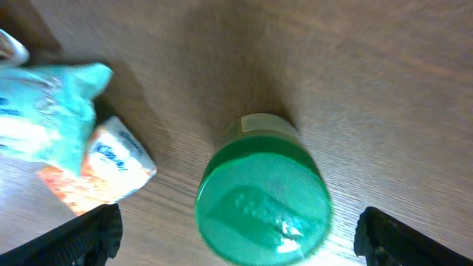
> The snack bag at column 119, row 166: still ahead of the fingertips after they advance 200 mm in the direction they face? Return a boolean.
False
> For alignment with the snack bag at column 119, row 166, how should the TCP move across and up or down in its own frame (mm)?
To center the snack bag at column 119, row 166 on the tool axis, the gripper moves 87 mm left and 27 mm down.
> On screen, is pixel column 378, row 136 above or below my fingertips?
In the picture, pixel column 378, row 136 is above the fingertips.
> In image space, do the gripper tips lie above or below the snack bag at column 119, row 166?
The gripper tips appear below the snack bag at column 119, row 166 in the shot.
